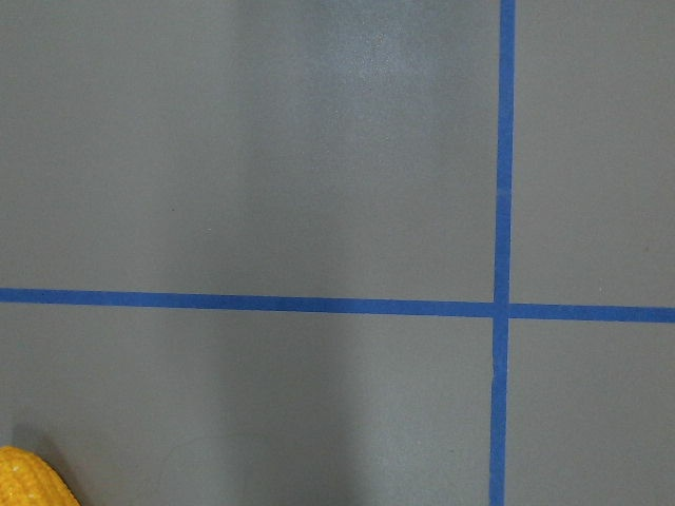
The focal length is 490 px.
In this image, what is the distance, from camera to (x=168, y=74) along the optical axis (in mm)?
341

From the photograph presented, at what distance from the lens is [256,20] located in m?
0.337

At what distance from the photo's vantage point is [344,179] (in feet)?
1.092

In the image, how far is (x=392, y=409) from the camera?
330mm

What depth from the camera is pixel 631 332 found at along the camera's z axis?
0.321m

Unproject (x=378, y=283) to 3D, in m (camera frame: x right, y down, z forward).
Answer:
(0.027, 0.022, 0.331)

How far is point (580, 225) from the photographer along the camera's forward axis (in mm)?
323

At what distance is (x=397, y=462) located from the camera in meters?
0.330

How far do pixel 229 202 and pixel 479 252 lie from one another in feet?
0.571

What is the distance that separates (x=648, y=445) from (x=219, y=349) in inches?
11.56

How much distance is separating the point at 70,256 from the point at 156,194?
3.01 inches

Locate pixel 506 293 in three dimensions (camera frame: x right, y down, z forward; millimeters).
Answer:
(113, 28, 326)

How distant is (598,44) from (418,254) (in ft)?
0.603

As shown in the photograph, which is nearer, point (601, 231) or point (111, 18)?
point (601, 231)

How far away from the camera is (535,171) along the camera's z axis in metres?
0.325

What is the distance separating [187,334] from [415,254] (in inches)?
6.57

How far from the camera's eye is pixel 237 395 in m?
0.336

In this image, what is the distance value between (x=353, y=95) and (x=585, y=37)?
0.159 m

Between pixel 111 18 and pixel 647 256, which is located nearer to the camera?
pixel 647 256

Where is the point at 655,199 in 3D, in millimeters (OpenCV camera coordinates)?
(210, -34, 320)
